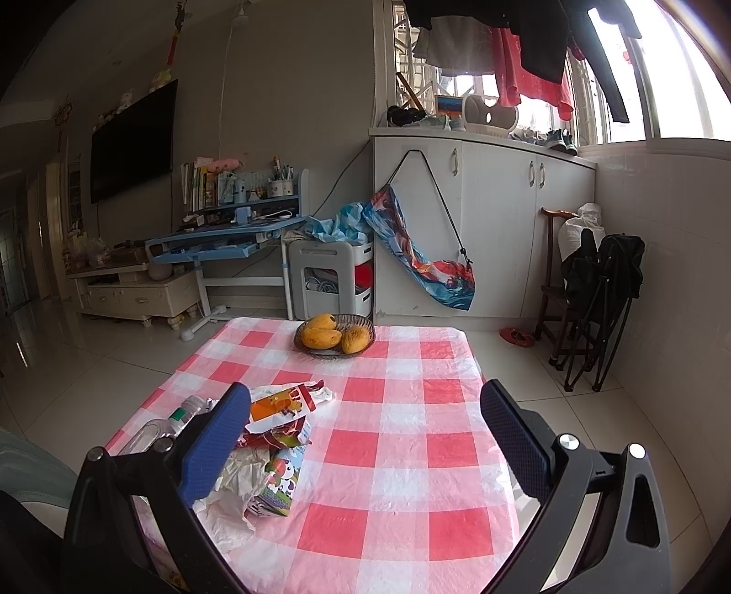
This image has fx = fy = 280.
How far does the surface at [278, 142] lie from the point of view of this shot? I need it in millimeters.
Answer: 1306
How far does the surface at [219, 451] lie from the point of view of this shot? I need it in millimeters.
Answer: 75
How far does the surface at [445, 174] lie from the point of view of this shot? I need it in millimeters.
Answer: 1108
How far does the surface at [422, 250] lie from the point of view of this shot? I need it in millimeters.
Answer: 1235
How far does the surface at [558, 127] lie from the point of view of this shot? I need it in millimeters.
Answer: 1161
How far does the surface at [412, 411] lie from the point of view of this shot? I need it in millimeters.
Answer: 342
